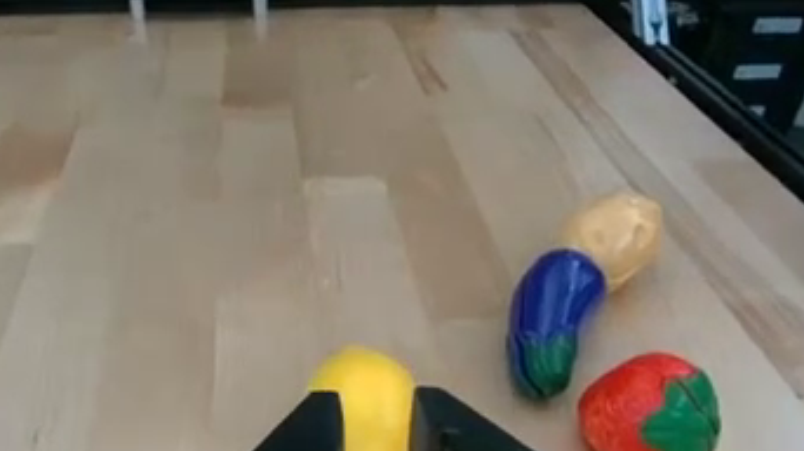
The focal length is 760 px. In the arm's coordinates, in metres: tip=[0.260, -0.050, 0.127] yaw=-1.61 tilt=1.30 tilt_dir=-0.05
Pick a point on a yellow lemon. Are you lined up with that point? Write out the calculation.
Yellow lemon: pixel (365, 374)
Where the gripper would land, going straight down: below the picture
Gap right in the picture ≈ 0.016 m
Gap up in the picture ≈ 0.117 m
Picture right, in the arm's axes = (cos(yaw), sin(yaw)) = (cos(-1.61), sin(-1.61)) = (-0.039, -0.999)
Picture up, in the arm's axes = (-sin(yaw), cos(yaw)) = (0.999, -0.039)
Move = gap right * picture right + gap up * picture up = 0.016 * (-0.039, -0.999) + 0.117 * (0.999, -0.039) = (0.116, -0.021) m
New position = tip + move = (0.260, -0.050) + (0.116, -0.021) = (0.376, -0.071) m
Length of the move = sqrt(0.116^2 + (-0.021)^2) = 0.118 m
Lined up (within 0.02 m)? 0.118 >= 0.02, so no
